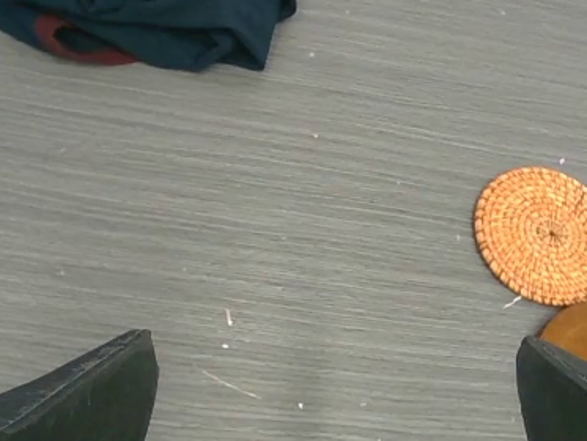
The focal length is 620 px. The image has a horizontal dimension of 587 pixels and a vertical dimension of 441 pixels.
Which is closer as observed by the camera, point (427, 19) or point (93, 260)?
point (93, 260)

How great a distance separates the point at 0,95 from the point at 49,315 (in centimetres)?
15.9

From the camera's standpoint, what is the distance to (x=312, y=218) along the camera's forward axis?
40.4cm

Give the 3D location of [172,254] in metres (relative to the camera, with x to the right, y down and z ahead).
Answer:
(-0.073, 0.021, 0.383)

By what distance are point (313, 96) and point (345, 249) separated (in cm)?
12.1

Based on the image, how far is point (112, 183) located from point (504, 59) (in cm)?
31.3

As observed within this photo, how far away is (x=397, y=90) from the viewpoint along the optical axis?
0.462 m

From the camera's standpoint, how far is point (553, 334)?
37.3 cm

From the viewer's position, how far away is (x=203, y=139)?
0.424m

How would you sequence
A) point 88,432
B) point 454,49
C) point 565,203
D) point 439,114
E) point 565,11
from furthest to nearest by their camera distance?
point 565,11 → point 454,49 → point 439,114 → point 565,203 → point 88,432

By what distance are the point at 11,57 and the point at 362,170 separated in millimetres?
248

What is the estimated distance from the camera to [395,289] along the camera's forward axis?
15.23 inches

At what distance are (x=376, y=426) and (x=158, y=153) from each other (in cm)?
22.2

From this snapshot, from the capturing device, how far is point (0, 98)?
42.2 centimetres

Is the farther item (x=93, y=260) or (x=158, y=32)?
(x=158, y=32)

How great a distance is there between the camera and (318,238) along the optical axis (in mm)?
398

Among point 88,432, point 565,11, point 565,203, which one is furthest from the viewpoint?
point 565,11

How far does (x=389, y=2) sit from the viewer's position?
50.4cm

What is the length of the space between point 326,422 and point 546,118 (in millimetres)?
289

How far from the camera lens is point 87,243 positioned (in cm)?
38.1

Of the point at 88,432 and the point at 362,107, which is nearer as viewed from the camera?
the point at 88,432

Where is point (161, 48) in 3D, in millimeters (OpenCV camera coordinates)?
(-89, -116, 439)

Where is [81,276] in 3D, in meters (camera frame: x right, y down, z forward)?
(-0.124, 0.033, 0.370)
